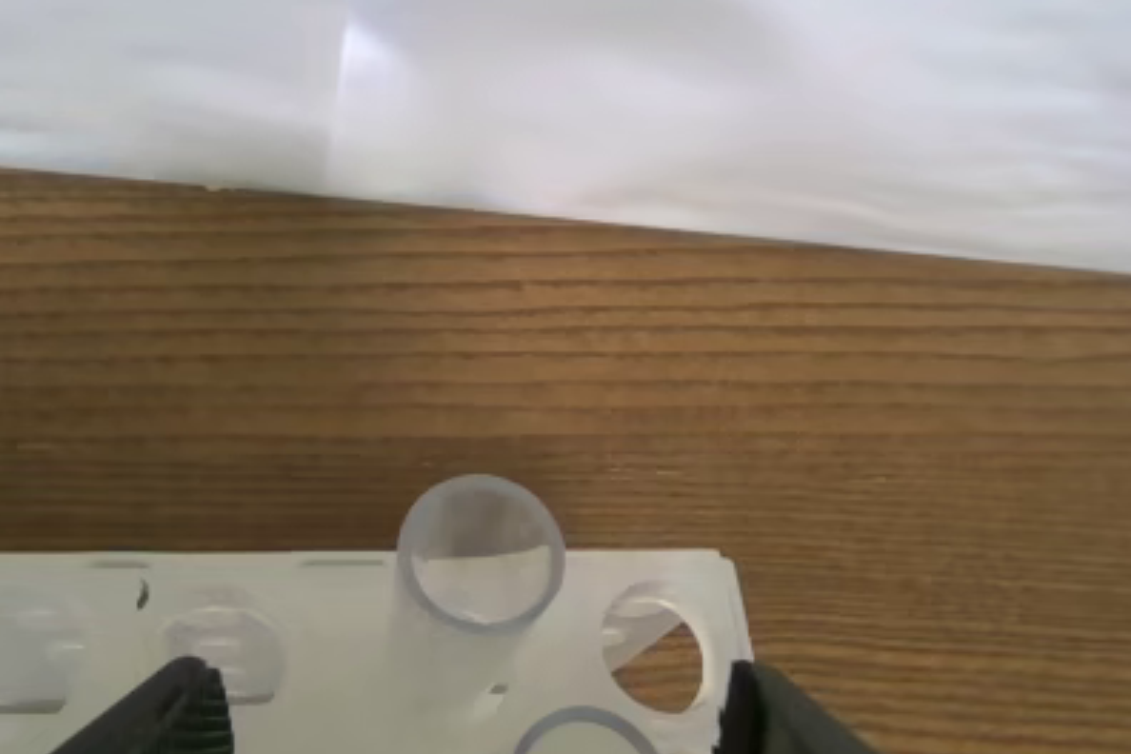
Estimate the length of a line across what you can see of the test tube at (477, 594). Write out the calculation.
Real span ≈ 2.2 cm
Edges: (397, 588), (551, 601)
Span in the image = √((551 − 397)² + (601 − 588)²) = 155 px
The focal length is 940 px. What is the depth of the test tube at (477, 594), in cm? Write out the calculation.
Depth = focal length × real span ÷ span in the image = 940 × 2.2 ÷ 155 = 13.3 cm
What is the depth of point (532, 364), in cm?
26.1
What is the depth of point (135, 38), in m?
0.223
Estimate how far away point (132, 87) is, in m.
0.236
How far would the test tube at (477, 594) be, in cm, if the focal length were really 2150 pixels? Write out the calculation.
Depth = focal length × real span ÷ span in the image = 2150 × 2.2 ÷ 155 = 30.5 cm
